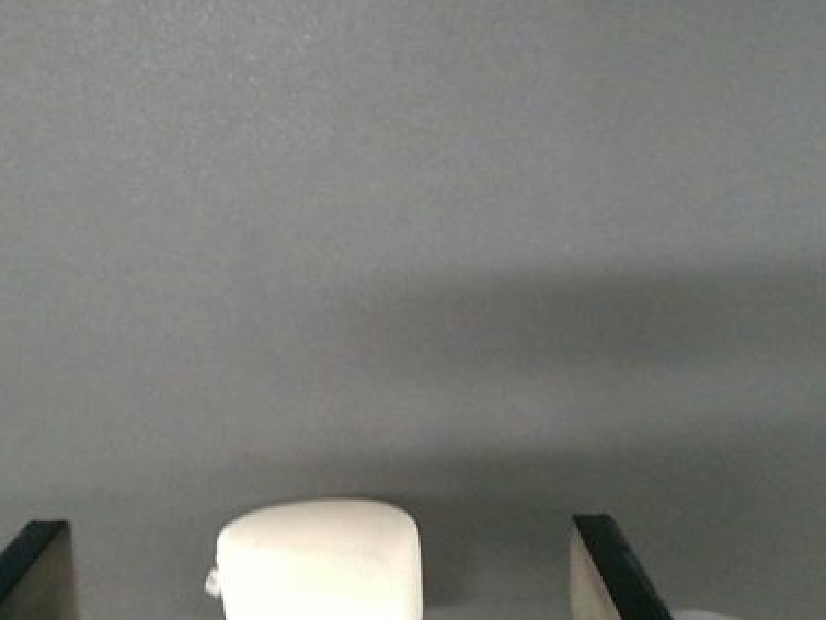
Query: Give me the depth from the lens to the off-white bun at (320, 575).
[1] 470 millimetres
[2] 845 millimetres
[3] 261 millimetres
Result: 3
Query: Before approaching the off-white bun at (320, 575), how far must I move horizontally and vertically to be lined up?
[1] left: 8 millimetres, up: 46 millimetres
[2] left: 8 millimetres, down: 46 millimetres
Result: 2
